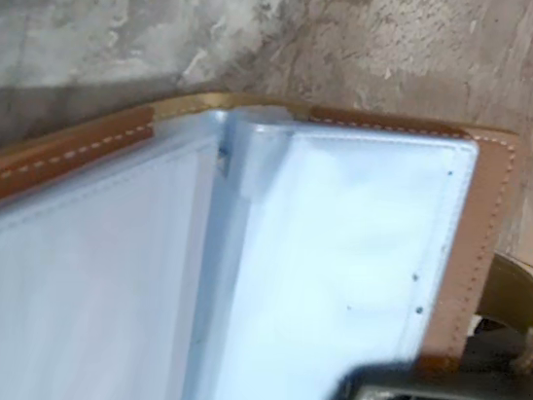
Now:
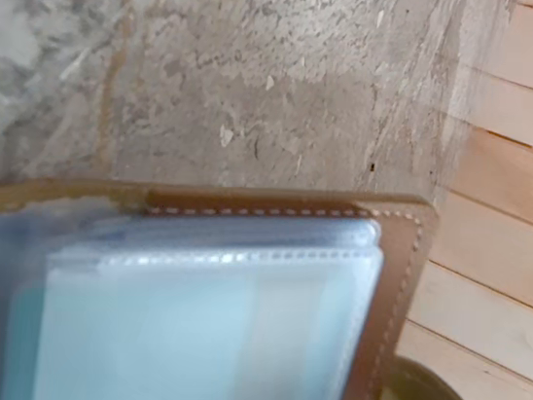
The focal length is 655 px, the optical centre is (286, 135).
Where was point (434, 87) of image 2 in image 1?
[522, 89]
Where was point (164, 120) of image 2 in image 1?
[321, 94]
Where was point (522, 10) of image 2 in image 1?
out of view
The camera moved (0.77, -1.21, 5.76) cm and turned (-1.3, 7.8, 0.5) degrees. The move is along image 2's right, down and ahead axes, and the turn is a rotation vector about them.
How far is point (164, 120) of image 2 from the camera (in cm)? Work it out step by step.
Same point in image 1: (321, 94)
Lens distortion: small
Corrected for the turn = (321, 94) rotated by (1.3, -7.8, -0.5) degrees = (231, 79)
Shift in x = 231 − 164 = 67 px
Pixels from centre = 231 − 286 = -55 px
Depth = (focal length × move right − pixels from centre × move ahead) / shift = (655 × 0.77 − (-55) × 5.76) / 67 = (504.35 − (-316.8)) / 67 = 821.15 / 67 = 12.3 cm
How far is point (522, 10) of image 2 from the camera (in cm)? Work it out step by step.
Same point in image 1: out of view, so can't triangulate
Estimated depth ≈ 63.0 cm
